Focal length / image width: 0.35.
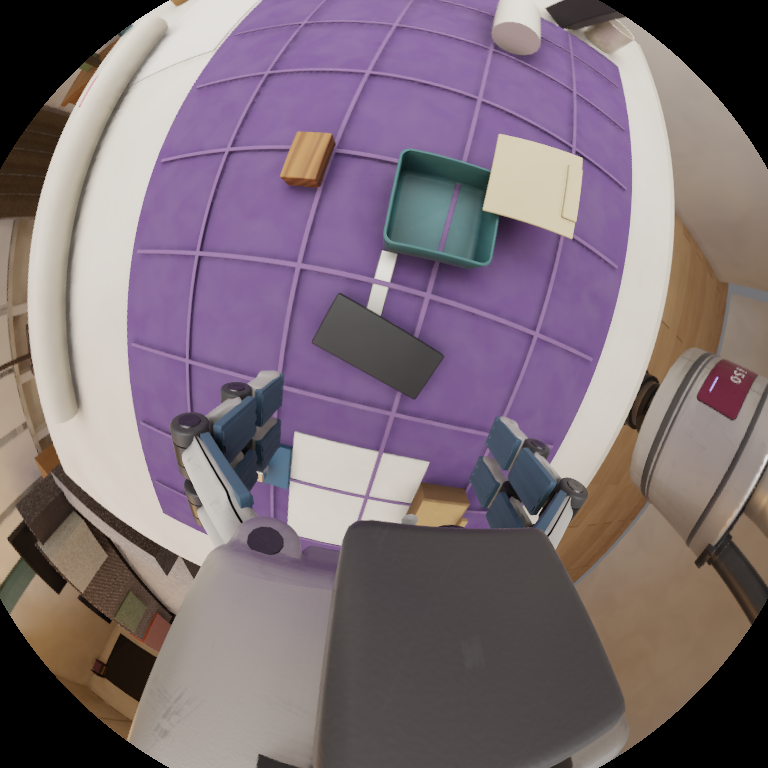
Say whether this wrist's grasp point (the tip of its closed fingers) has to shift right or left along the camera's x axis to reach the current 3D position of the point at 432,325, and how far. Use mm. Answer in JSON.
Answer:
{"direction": "right", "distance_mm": 51}

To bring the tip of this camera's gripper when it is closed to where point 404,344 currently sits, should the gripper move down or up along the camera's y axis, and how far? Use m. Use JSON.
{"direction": "up", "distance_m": 0.069}

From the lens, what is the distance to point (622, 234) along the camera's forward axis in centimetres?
22.5

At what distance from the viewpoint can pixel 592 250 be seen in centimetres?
23.5

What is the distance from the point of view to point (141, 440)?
33.6 cm

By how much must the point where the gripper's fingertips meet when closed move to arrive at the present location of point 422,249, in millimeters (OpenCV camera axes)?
(32, -143, 59)

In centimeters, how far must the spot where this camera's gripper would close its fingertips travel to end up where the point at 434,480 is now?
24.1

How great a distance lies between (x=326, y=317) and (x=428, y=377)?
125 millimetres

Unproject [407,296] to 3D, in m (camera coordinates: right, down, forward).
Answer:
(0.025, -0.092, 0.267)

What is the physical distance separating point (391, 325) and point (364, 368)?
0.175 ft

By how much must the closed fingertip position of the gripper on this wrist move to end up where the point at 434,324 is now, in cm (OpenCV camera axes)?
(5.4, -9.2, 13.1)

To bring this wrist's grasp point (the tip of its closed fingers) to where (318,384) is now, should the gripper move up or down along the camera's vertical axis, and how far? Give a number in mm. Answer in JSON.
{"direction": "up", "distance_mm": 27}

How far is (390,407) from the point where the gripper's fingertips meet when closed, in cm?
16.4

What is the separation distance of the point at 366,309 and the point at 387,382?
0.265 feet

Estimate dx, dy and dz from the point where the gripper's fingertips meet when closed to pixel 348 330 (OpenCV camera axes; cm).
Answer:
(-3.7, -8.2, 11.7)

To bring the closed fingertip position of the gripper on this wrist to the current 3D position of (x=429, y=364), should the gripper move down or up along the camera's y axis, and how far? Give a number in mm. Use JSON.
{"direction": "up", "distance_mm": 49}

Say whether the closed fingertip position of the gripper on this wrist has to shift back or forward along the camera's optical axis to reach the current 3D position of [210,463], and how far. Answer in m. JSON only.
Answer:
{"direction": "back", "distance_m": 0.087}

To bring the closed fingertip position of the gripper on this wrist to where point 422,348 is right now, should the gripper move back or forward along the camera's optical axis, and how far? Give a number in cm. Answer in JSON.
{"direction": "forward", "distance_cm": 12.7}

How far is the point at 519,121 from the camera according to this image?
0.596ft

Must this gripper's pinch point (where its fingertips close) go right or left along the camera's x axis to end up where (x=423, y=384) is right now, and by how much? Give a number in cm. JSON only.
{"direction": "right", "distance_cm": 4.2}
